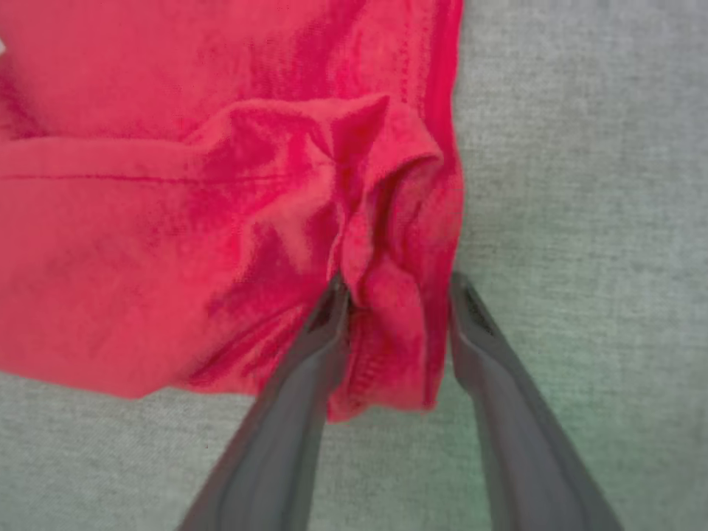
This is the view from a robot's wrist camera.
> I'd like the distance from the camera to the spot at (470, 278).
9.4 cm.
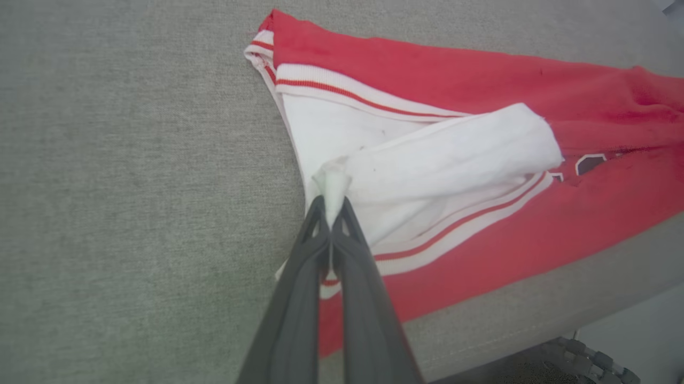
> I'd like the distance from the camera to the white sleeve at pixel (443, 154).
13.9 cm.
